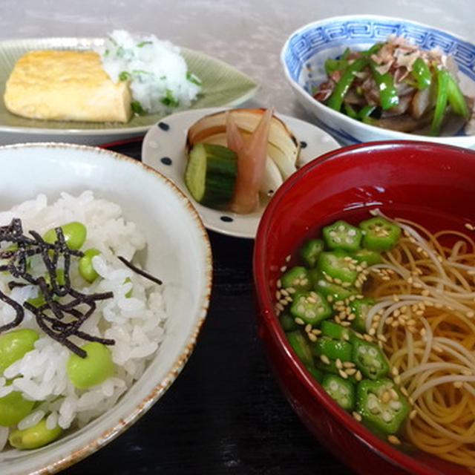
1. In the real world, how wide is the pickled cucumber slice, in millimeters? A rough figure will do.
33 millimeters
2. Check which is bigger: the rolled omelet or the white polka dot plate at pixel (176, 161).
the white polka dot plate
3. How long is it, the stir-fried vegetable dish, in millimeters? A rough figure will do.
88 millimeters
